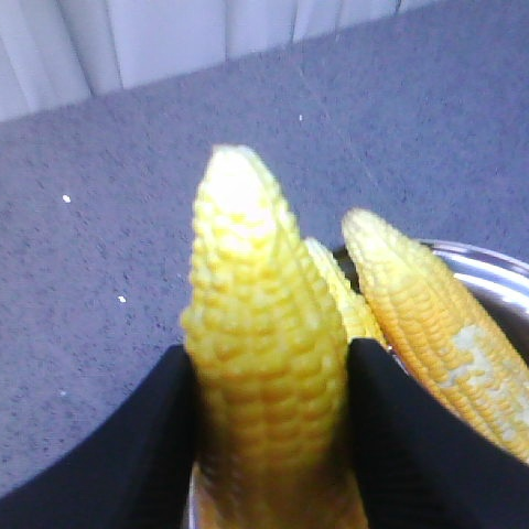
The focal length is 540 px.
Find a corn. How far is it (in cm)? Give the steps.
Pixel: (261, 320)
Edge pixels: (186, 348), (343, 331)
Span in pixels = sqrt((343 - 186)**2 + (348 - 331)**2) = 158 px
Physical span ~ 3.2 cm
Depth = focal length * physical span / span in pixels = 540 * 3.2 / 158 = 10.9 cm
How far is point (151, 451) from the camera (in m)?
0.08
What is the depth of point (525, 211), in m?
0.47
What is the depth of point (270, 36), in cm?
55.5
